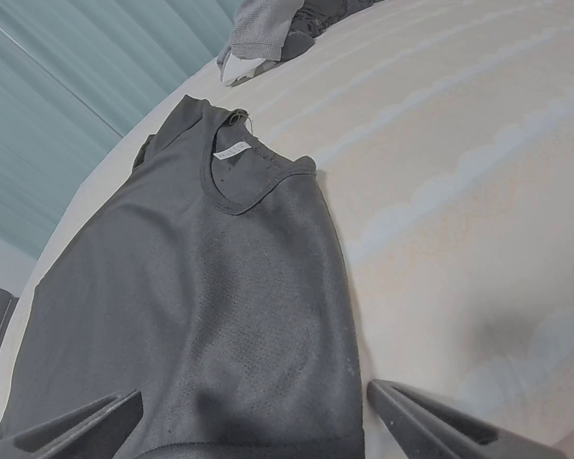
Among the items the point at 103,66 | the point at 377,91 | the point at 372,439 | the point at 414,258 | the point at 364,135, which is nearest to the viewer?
the point at 372,439

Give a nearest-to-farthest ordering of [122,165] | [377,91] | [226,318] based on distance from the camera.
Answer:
[226,318]
[377,91]
[122,165]

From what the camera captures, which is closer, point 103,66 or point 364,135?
point 364,135

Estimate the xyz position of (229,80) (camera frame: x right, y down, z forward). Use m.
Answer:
(-0.092, -0.266, 0.403)

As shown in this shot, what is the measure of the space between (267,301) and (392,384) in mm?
66

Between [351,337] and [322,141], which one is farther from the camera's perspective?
[322,141]

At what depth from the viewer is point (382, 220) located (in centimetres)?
11.5

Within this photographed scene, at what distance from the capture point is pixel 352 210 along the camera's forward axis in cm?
12.7

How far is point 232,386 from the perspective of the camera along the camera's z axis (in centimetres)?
9.2

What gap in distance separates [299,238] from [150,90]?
173.7 centimetres

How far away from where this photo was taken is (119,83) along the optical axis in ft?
4.073

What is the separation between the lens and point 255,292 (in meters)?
0.123

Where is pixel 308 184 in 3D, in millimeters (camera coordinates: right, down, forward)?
(13, -26, 148)

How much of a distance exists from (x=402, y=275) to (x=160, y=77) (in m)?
1.761

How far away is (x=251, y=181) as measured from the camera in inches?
7.35

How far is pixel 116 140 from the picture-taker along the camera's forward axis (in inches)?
57.26

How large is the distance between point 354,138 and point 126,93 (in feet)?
5.723

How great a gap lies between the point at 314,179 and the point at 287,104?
0.142 metres

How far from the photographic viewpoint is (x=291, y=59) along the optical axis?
1.177ft

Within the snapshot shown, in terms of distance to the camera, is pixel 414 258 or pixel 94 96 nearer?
pixel 414 258

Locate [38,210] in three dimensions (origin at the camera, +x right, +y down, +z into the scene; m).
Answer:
(-2.089, -0.249, 1.499)

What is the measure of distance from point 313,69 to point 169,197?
22.9 centimetres

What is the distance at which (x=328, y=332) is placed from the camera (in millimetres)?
93
